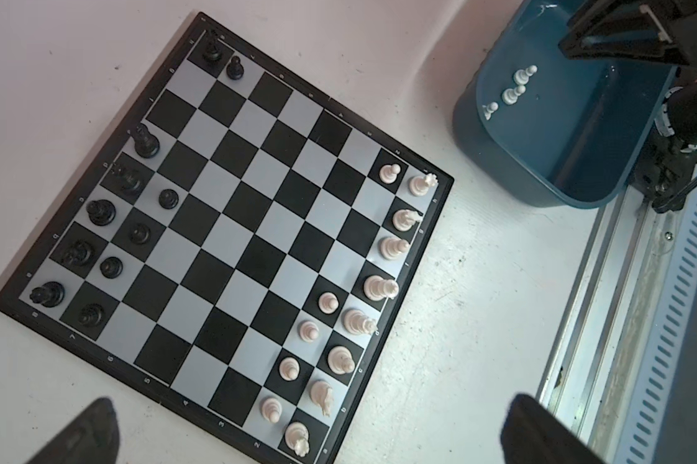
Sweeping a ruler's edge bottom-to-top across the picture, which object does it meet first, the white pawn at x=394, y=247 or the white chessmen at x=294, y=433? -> The white chessmen.
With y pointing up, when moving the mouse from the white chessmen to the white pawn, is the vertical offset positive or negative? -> Positive.
